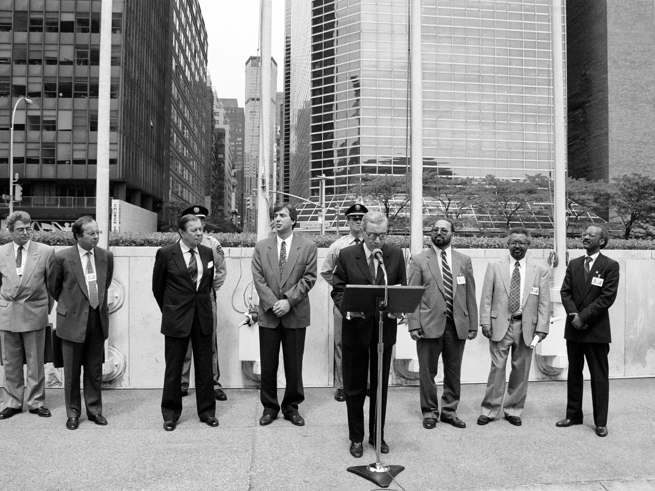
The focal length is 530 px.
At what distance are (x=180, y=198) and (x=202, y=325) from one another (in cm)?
7414

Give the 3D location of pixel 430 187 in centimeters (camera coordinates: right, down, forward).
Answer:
(804, -453, 4113)

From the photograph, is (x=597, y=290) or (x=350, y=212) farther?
(x=350, y=212)

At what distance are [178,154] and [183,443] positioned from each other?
7467cm

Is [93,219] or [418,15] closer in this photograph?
[93,219]

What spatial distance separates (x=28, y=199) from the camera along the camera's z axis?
48724mm

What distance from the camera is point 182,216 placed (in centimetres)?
590

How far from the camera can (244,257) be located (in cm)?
715

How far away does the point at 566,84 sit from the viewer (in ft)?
253

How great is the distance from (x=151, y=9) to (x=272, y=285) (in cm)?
6068

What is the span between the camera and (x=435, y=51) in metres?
51.2

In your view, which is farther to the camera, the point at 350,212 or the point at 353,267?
the point at 350,212

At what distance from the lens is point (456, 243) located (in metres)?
10.1

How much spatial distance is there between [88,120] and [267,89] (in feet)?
154

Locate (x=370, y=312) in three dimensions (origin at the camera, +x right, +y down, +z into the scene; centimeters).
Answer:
(35, 54, 430)

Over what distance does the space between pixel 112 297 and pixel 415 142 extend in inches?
179

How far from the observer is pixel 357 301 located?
4101 mm

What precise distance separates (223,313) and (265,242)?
1.81 m

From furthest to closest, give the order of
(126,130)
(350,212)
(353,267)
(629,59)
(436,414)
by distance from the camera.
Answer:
(629,59) > (126,130) > (350,212) > (436,414) > (353,267)

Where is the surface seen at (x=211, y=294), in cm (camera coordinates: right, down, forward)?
(-143, 61, 654)

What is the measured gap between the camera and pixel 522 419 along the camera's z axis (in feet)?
19.3

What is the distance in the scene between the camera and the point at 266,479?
419 centimetres

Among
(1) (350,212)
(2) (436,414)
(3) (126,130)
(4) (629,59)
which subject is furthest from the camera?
(4) (629,59)
